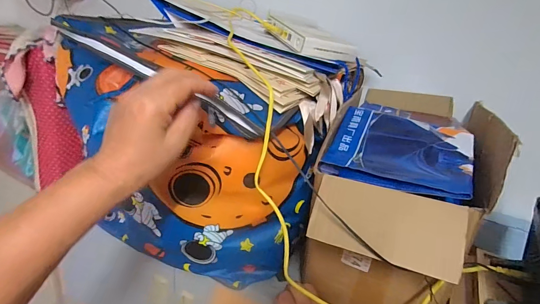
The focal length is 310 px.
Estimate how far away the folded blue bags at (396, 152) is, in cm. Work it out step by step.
Edges: (321, 156), (472, 193)
Real size ≈ 22.7 cm
Size in the image = sqrt((472 - 321)^2 + (193 - 156)^2) = 155 px
Distance = focal length * real size / size in the image = 310 * 22.7 / 155 = 45.4 cm
